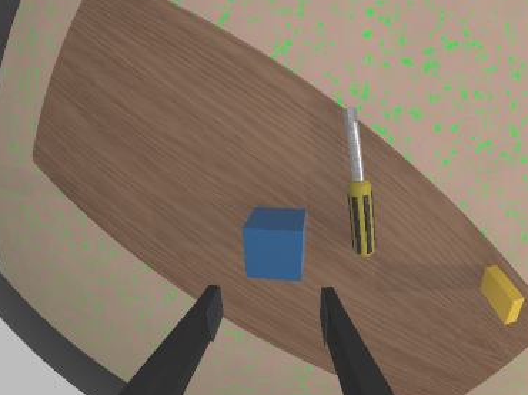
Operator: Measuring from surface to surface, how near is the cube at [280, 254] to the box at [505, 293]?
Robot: approx. 0.176 m
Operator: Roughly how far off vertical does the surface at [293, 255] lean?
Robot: approx. 90°
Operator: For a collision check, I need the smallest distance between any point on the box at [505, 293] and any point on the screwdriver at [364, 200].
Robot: approx. 0.121 m
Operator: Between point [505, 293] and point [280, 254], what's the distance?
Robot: approx. 0.193 m
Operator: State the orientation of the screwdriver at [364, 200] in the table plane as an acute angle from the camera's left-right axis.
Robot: approx. 78°
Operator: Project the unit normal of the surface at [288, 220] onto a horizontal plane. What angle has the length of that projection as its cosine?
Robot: approx. 0°
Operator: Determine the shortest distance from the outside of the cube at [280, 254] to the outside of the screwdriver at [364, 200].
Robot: approx. 0.033 m
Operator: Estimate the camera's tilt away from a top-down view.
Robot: approx. 22°
